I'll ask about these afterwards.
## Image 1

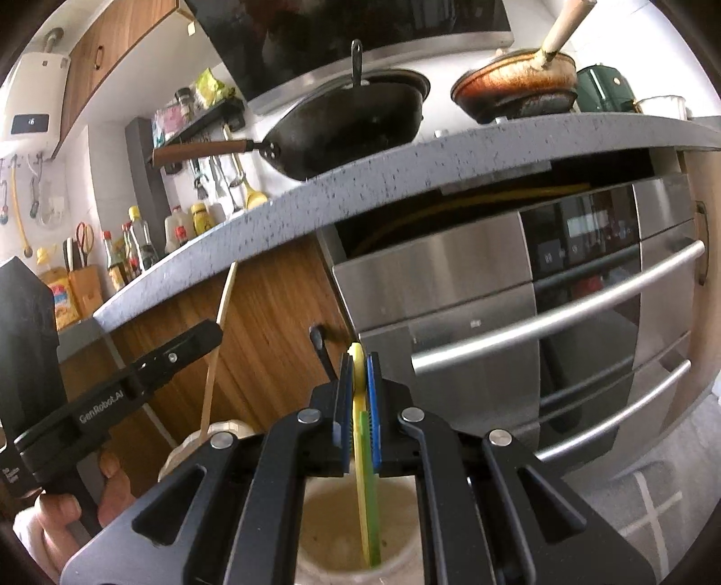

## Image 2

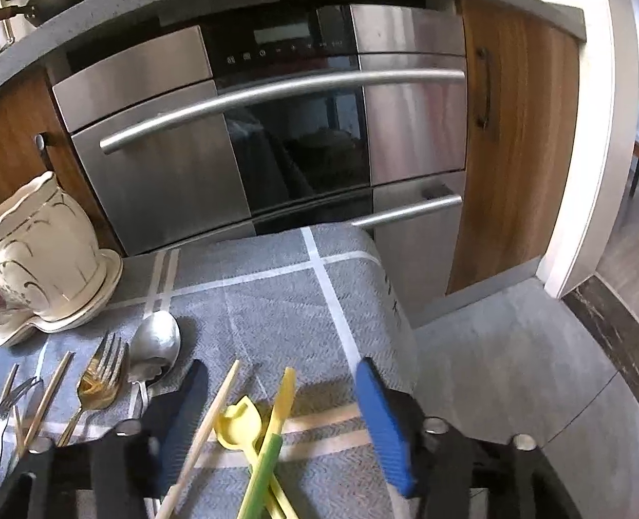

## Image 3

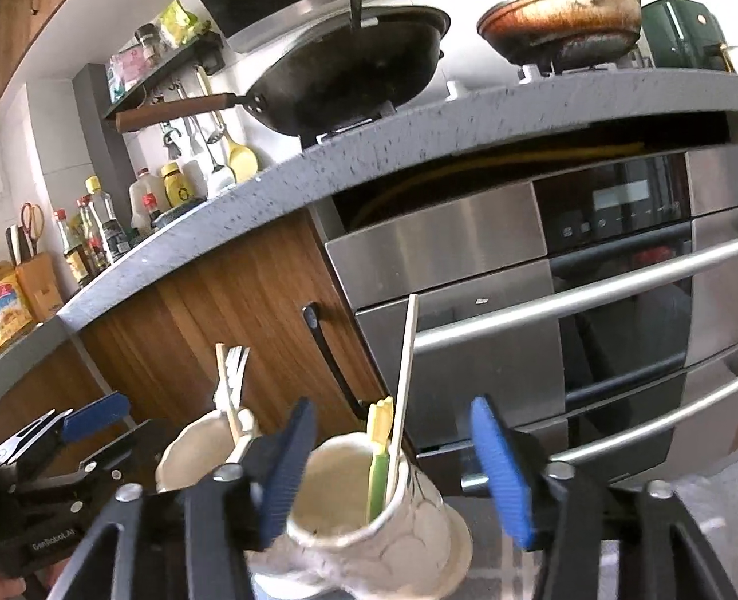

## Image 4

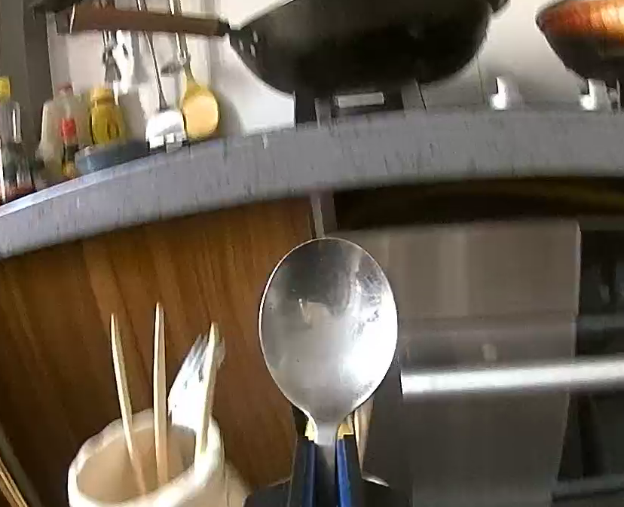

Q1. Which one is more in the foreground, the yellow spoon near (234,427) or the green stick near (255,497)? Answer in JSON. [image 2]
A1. {"estimate": "green stick"}

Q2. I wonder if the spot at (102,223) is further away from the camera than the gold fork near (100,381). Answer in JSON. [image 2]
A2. {"estimate": true}

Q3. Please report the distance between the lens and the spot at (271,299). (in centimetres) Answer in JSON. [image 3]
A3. {"estimate_cm": 35.9}

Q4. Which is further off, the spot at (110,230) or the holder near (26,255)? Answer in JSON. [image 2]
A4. {"estimate": "spot at (110,230)"}

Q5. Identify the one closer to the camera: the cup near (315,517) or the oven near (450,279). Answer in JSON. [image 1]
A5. {"estimate": "cup"}

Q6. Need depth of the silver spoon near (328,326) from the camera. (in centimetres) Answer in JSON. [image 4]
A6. {"estimate_cm": 13.2}

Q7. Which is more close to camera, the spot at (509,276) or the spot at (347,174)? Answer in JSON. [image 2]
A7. {"estimate": "spot at (347,174)"}

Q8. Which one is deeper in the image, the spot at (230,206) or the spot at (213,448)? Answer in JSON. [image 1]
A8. {"estimate": "spot at (230,206)"}

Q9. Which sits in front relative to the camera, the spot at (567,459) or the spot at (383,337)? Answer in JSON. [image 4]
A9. {"estimate": "spot at (383,337)"}

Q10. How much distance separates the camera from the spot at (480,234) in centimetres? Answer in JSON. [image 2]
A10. {"estimate_cm": 64.1}

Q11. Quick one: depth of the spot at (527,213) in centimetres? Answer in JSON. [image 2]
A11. {"estimate_cm": 66.4}

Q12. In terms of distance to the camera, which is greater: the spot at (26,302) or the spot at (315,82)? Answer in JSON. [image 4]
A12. {"estimate": "spot at (315,82)"}

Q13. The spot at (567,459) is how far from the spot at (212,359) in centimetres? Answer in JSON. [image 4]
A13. {"estimate_cm": 34.3}

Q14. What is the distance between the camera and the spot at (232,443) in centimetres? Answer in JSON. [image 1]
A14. {"estimate_cm": 6.4}

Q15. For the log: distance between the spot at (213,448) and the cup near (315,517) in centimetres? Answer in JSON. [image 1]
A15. {"estimate_cm": 10.2}

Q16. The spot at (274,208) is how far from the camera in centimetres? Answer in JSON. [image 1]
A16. {"estimate_cm": 23.4}

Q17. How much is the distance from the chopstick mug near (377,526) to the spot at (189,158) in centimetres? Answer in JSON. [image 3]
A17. {"estimate_cm": 100.3}

